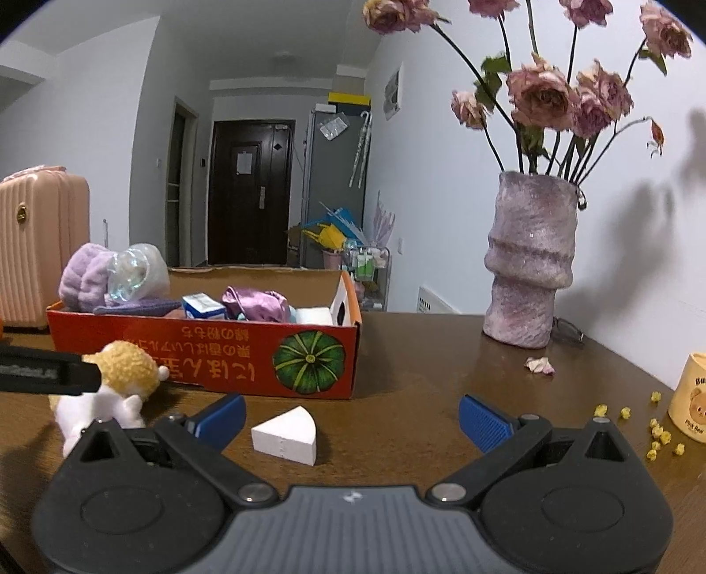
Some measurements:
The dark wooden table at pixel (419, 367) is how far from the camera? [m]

The dark wooden table at pixel (419, 367) sits about 0.35 meters away.

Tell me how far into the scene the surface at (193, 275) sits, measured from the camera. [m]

The depth is 0.45 meters.

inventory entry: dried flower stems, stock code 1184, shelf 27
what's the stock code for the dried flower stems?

1184

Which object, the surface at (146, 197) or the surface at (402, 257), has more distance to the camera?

That's the surface at (146, 197).

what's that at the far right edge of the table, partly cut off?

a yellowish mug with a bear face

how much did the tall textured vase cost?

the photo doesn't show a price, so i can't tell.

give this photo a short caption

gripper facing a cluttered wooden table

